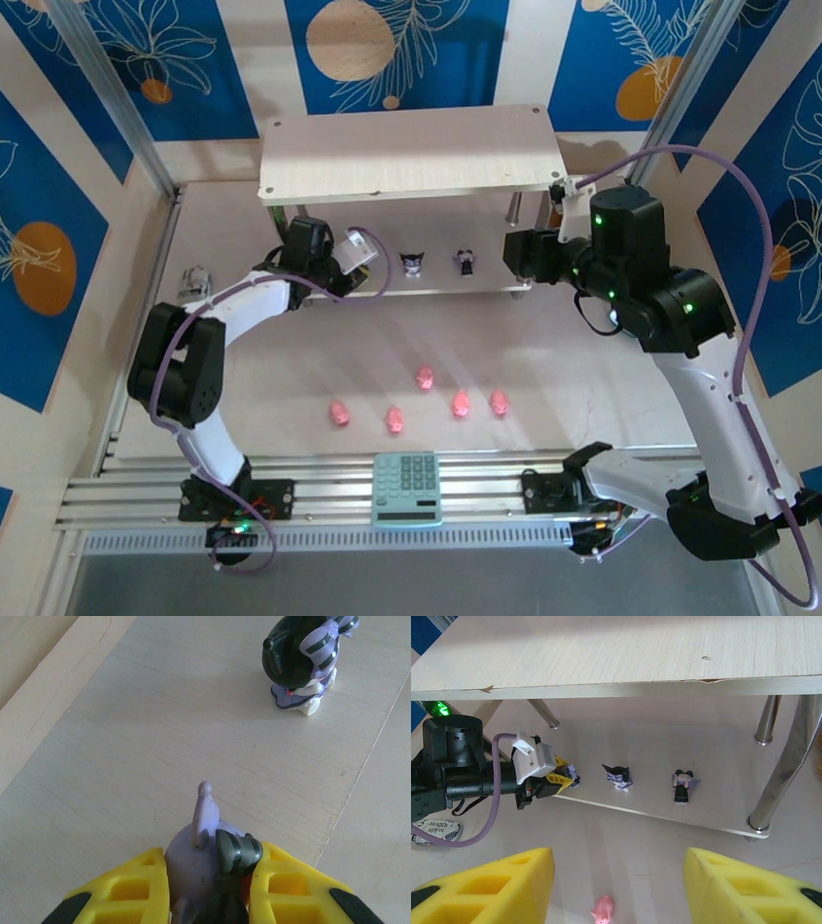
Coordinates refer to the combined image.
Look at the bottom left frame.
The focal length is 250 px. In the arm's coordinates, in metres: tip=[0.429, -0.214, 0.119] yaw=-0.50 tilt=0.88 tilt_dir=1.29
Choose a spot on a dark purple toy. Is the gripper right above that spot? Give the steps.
Dark purple toy: at (199, 851)
Going straight down, the gripper lands at: (210, 863)
Offset right in the image ~ 0.002 m
Offset up in the image ~ 0.002 m
Image right, in the arm's axes = (cos(yaw), sin(yaw)) = (cos(-0.50), sin(-0.50)) = (0.878, -0.479)
Image up, in the arm's axes = (-sin(yaw), cos(yaw)) = (0.479, 0.878)
Move = offset right * image right + offset up * image up = 0.002 * (0.878, -0.479) + 0.002 * (0.479, 0.878) = (0.003, 0.001) m
Goal = tip + move = (0.429, -0.214) + (0.003, 0.001) = (0.432, -0.213) m
Length of the move = sqrt(0.003**2 + 0.001**2) = 0.003 m
Lined up (within 0.02 m)? 0.003 < 0.02, so yes
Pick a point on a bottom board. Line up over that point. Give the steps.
Bottom board: at (161, 730)
Going straight down, the gripper lands at: (210, 863)
Offset right in the image ~ -0.040 m
Offset up in the image ~ 0.082 m
Image right, in the arm's axes = (cos(yaw), sin(yaw)) = (cos(-0.50), sin(-0.50)) = (0.878, -0.479)
Image up, in the arm's axes = (-sin(yaw), cos(yaw)) = (0.479, 0.878)
Move = offset right * image right + offset up * image up = -0.040 * (0.878, -0.479) + 0.082 * (0.479, 0.878) = (0.004, 0.091) m
Goal = tip + move = (0.429, -0.214) + (0.004, 0.091) = (0.433, -0.123) m
Length of the move = sqrt(0.004**2 + 0.091**2) = 0.091 m
Lined up already (within 0.02 m)? 0.091 >= 0.02, so no
